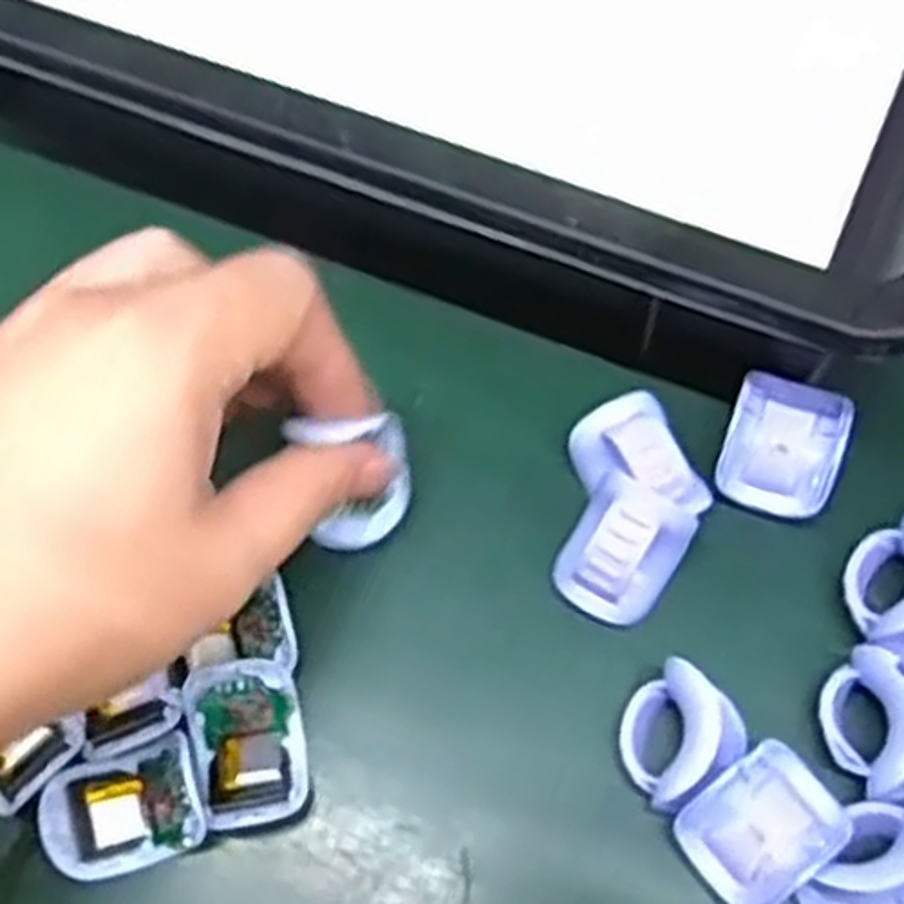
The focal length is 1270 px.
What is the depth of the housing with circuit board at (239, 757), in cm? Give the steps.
Opposite edges: (232, 662), (266, 827)
Real size ≈ 4.6 cm
Size in the image = √((266 − 232)² + (827 − 662)²) = 168 px
Depth = focal length × real size ÷ size in the image = 1270 × 4.6 ÷ 168 = 34.8 cm
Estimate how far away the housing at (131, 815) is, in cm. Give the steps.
Opposite edges: (39, 841), (196, 784)
Real size ≈ 4.4 cm
Size in the image = √((196 − 39)² + (841 − 784)²) = 167 px
Depth = focal length × real size ÷ size in the image = 1270 × 4.4 ÷ 167 = 33.5 cm
